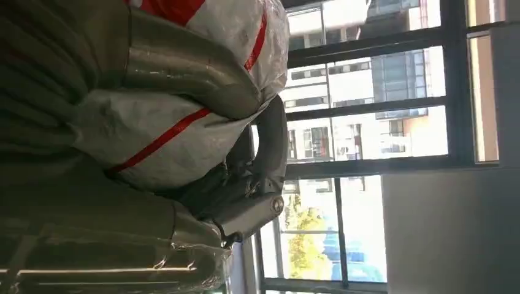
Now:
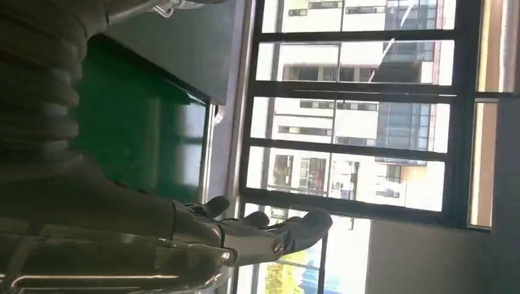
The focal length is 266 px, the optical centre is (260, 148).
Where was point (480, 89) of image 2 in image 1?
[471, 24]
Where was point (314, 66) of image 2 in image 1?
[300, 34]
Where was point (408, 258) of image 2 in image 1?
[423, 205]
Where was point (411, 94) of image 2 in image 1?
[401, 43]
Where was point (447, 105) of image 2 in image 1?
[440, 47]
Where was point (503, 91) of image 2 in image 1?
[495, 21]
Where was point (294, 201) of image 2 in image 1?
[303, 172]
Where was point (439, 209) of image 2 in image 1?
[446, 152]
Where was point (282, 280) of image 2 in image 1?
[305, 250]
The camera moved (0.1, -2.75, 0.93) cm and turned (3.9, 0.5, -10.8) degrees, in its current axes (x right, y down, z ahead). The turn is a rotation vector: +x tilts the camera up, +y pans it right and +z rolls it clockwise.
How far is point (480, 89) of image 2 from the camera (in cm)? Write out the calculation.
In image 1: (471, 24)
Lens distortion: small
Without the rotation = (471, 24) rotated by (-3.9, -0.5, 10.8) degrees = (480, 86)
Disparity in y = 86 − 89 = -3 px, too small to triangulate
Estimated depth ≈ 206.7 cm
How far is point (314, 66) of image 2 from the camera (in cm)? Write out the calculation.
In image 1: (300, 34)
Lens distortion: small
Without the rotation = (300, 34) rotated by (-3.9, -0.5, 10.8) degrees = (315, 64)
Disparity in y = 64 − 66 = -2 px, too small to triangulate
Estimated depth ≈ 247.5 cm
